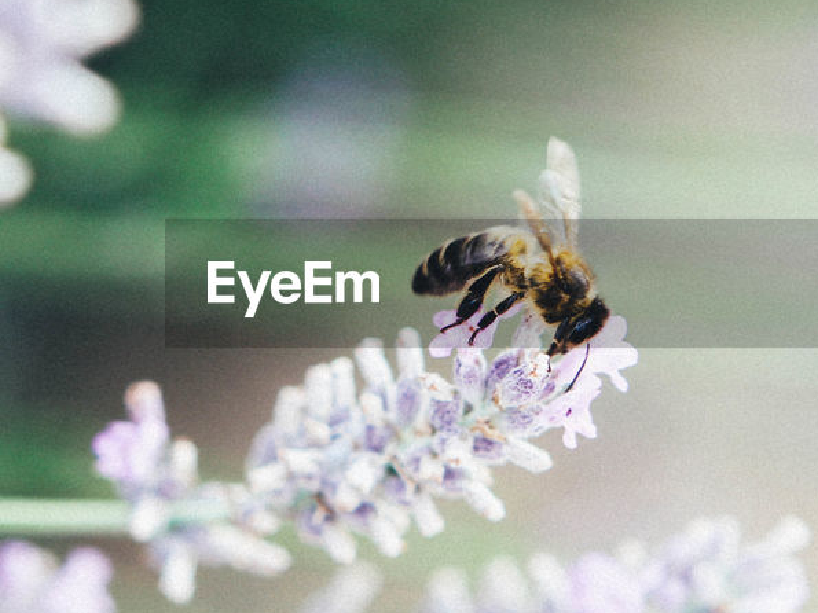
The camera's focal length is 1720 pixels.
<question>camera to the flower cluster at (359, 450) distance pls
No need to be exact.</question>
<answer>I'd estimate 10 centimeters.</answer>
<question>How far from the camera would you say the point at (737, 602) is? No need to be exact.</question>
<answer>Roughly 11 centimeters.</answer>
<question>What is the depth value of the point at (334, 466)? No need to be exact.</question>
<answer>Approximately 10 centimeters.</answer>
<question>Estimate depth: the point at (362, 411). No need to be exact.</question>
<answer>Maybe 10 centimeters.</answer>
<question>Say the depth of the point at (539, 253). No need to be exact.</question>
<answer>Somewhere near 13 centimeters.</answer>
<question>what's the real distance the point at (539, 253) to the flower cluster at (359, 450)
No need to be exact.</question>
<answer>They're about 3 centimeters apart.</answer>
